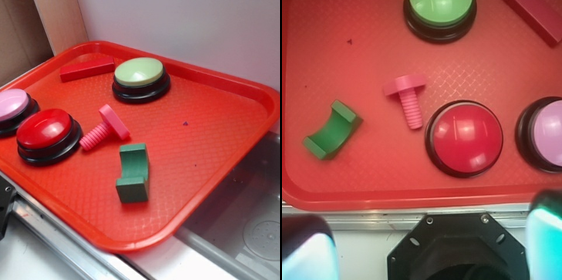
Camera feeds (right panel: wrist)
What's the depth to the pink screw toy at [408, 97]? 28.1 cm
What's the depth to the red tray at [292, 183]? 29.7 cm
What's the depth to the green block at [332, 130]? 28.6 cm
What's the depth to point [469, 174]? 27.7 cm
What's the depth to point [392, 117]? 30.4 cm
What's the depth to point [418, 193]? 29.2 cm
